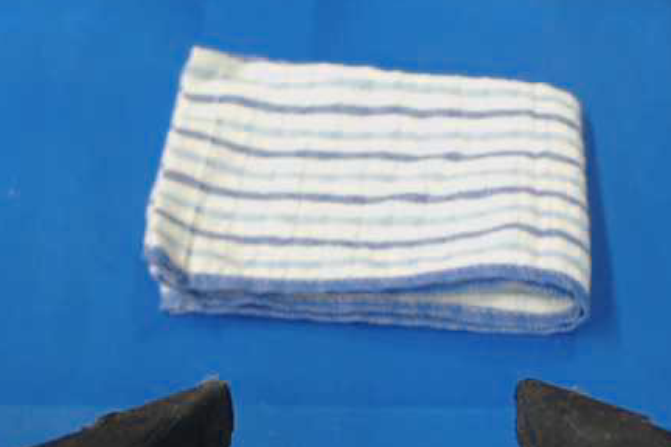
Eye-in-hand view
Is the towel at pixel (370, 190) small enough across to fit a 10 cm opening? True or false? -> false
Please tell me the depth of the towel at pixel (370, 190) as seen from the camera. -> about 42.2 cm
